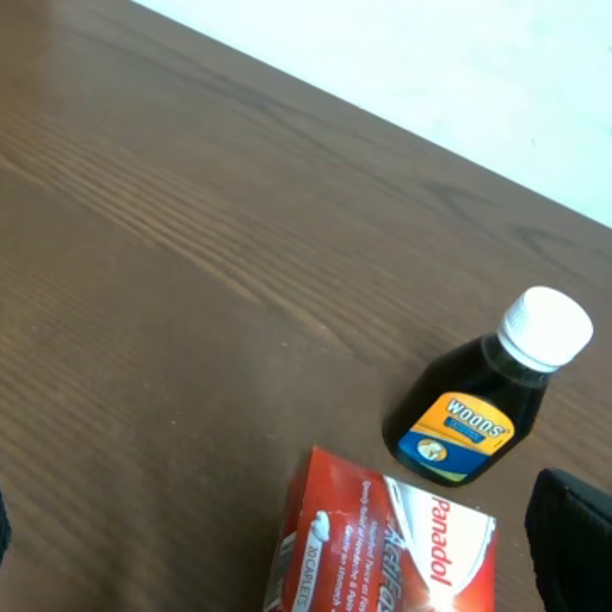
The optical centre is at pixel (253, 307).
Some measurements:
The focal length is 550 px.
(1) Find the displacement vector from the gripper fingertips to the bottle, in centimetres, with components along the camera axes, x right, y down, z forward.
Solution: (9.4, 1.8, 15.5)
